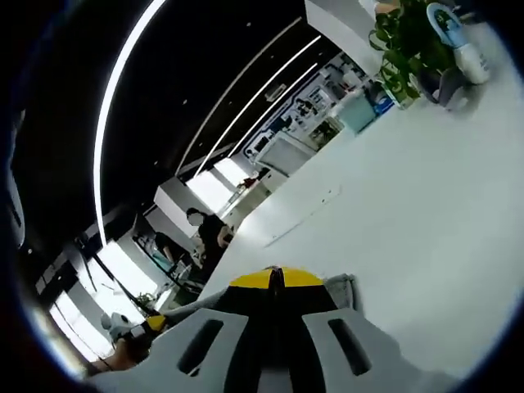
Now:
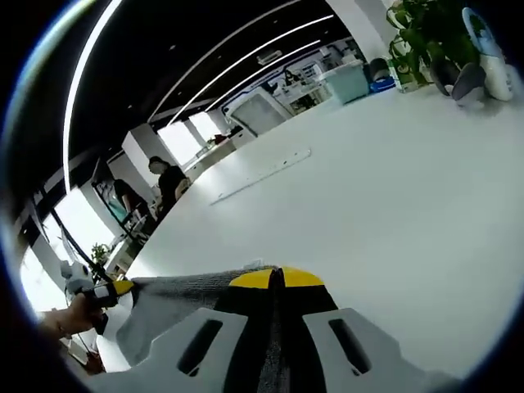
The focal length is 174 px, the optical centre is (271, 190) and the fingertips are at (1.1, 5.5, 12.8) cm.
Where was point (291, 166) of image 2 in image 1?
[327, 203]
